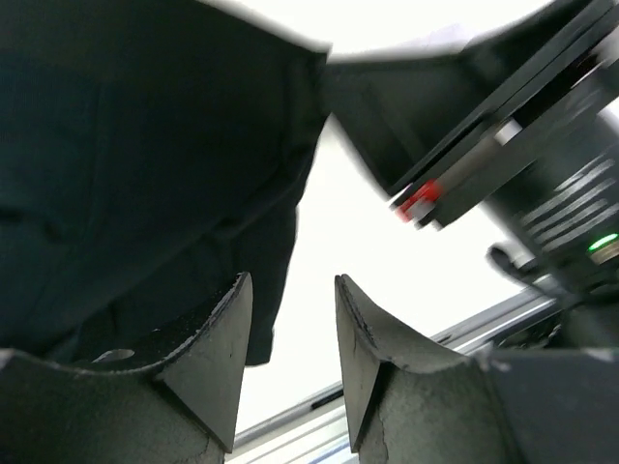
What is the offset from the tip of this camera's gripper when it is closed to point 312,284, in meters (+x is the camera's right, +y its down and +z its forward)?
(0.009, 0.017, 0.118)

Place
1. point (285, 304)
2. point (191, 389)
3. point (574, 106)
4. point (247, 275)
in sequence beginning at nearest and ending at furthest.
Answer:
point (191, 389), point (574, 106), point (247, 275), point (285, 304)

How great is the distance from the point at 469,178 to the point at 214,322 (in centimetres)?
10.2

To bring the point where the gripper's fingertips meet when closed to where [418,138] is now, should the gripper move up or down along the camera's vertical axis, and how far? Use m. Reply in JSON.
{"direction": "up", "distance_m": 0.058}

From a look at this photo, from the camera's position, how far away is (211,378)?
8.6 centimetres

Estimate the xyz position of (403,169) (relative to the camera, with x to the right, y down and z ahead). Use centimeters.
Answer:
(4.1, -2.8, 16.2)

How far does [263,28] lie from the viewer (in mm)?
181

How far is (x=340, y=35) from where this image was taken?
19.8 centimetres

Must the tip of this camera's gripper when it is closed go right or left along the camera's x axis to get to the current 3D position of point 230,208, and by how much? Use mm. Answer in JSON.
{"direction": "left", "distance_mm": 36}

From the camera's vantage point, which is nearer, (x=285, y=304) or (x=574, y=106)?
(x=574, y=106)

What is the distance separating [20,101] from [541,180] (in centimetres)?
20.3

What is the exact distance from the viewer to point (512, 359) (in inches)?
1.29

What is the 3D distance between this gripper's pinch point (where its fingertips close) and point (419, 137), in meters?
0.078

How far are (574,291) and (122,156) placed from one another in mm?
201

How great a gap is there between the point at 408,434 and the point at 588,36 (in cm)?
12.8

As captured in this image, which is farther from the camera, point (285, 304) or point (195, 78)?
point (285, 304)

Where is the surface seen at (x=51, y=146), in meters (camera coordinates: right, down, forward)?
(-0.111, -0.039, 0.163)

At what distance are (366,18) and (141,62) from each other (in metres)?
0.116

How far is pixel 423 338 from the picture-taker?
8.3 centimetres

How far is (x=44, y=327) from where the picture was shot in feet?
0.630

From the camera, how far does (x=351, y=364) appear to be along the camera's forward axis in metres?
0.091

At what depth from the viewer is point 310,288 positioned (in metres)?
0.269

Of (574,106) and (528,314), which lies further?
(528,314)

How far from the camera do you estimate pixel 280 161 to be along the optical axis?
0.205 meters

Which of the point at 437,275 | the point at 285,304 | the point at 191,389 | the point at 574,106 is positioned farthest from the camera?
the point at 437,275

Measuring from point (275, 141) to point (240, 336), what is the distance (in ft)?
0.372

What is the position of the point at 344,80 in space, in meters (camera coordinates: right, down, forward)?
(0.017, -0.071, 0.173)
